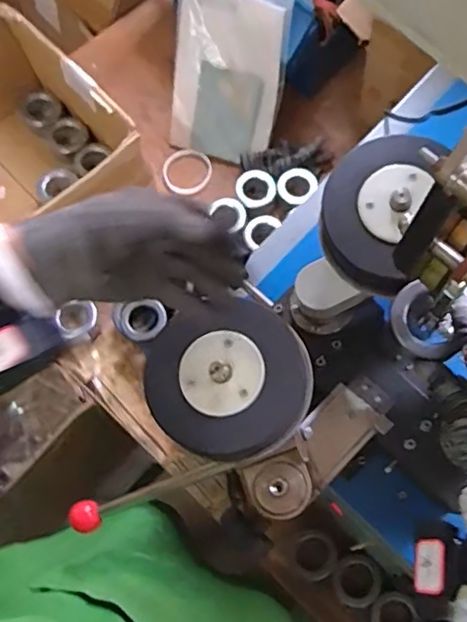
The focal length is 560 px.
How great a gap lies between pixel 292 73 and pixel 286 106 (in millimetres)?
63

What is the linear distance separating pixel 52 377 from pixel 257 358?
0.804 metres

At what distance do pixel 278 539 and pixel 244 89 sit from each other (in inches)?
28.33

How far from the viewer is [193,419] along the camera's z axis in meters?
0.459

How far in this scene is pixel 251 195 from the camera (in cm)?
99.3

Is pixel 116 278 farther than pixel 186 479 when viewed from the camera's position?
No

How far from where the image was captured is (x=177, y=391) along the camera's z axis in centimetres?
46.8

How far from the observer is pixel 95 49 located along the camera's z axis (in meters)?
1.162

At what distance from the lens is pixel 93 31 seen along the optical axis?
3.922 ft

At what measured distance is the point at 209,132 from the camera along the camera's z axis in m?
1.031

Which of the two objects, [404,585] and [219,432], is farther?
[404,585]

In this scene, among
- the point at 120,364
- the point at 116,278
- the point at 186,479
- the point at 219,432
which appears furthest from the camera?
the point at 120,364

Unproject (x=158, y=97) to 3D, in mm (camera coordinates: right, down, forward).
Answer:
(-127, -380, 1105)

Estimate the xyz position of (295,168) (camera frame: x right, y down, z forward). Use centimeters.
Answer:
(11.3, -23.6, 99.1)

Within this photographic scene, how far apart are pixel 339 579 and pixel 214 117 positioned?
2.548 ft

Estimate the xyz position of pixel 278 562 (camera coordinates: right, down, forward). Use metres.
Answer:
(0.066, 0.363, 0.760)

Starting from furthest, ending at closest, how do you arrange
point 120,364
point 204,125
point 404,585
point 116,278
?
point 204,125
point 120,364
point 404,585
point 116,278

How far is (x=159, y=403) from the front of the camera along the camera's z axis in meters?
0.469

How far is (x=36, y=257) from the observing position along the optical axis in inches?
14.82

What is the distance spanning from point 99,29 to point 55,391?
70.9cm

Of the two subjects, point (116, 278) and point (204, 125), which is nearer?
point (116, 278)

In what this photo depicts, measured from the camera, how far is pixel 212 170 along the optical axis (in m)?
1.040

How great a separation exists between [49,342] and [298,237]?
0.421 meters
